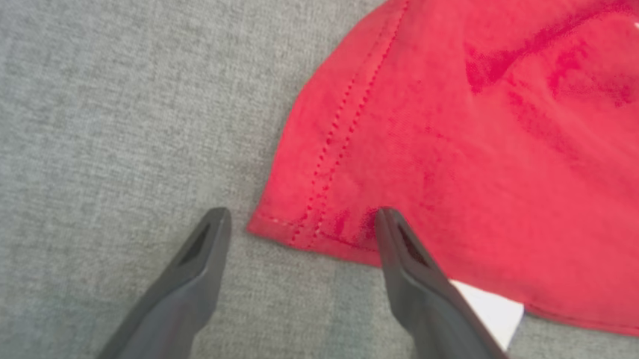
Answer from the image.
[request] Locate the garment and estimate the distance from the camera (inches).
[reply] column 523, row 166, 5 inches
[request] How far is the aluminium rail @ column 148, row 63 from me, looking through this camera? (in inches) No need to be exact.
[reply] not in the image
